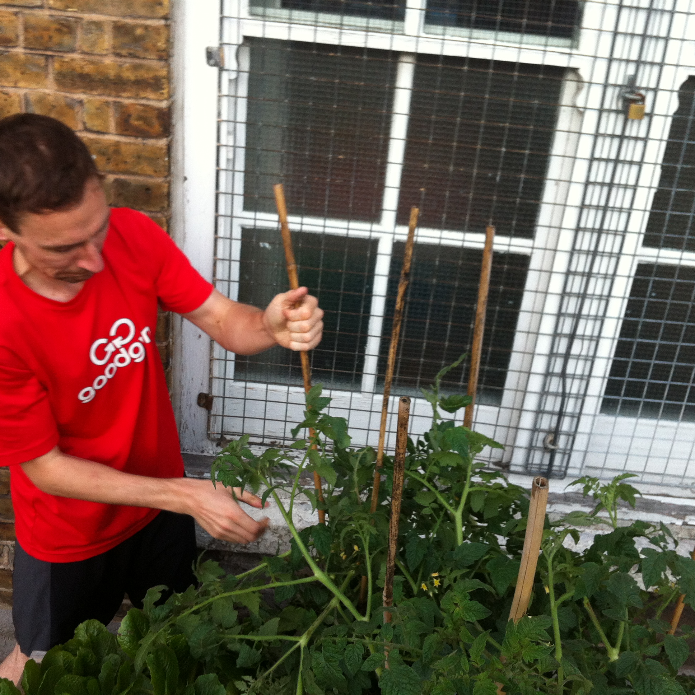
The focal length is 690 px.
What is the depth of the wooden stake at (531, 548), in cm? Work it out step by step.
Edge pixels: (543, 477), (518, 619)
True span ≈ 23.0 cm
Span in pixels = √((543 - 518)² + (619 - 477)²) = 144 px
Distance from the camera = focal length × true span / span in pixels = 690 × 23.0 / 144 = 110.2 cm
